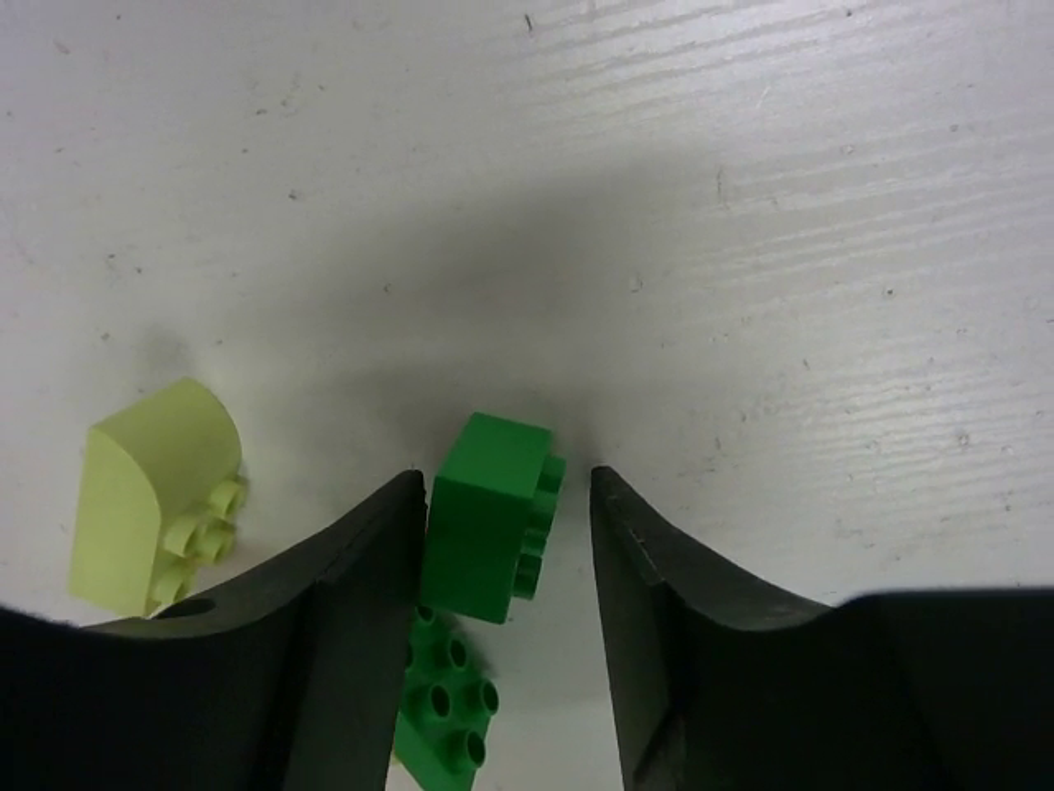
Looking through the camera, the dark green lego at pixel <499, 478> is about 0.130 meters away.
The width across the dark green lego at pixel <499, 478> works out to 0.025 meters.
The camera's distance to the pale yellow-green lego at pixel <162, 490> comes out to 0.139 meters.
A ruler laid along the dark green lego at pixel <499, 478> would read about 0.043 meters.
